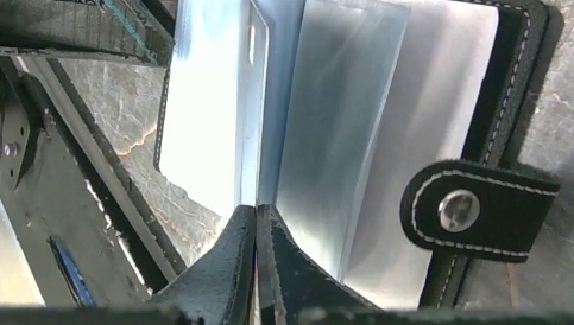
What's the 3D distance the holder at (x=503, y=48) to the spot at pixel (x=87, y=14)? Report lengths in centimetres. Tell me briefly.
Roughly 15.1 centimeters.
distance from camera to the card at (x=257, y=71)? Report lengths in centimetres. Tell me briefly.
Maybe 18.8 centimeters.
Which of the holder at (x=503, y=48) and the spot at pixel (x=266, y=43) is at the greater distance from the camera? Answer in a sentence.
The spot at pixel (x=266, y=43) is further.
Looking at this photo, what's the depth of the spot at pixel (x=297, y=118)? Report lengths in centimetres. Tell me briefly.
Around 18.2 centimeters.
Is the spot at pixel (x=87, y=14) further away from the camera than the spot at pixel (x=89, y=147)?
no
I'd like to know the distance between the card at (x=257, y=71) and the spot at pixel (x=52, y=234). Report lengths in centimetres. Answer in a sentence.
They're about 22.8 centimeters apart.
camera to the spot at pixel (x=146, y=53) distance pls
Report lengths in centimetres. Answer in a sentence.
It's roughly 20.8 centimeters from the lens.
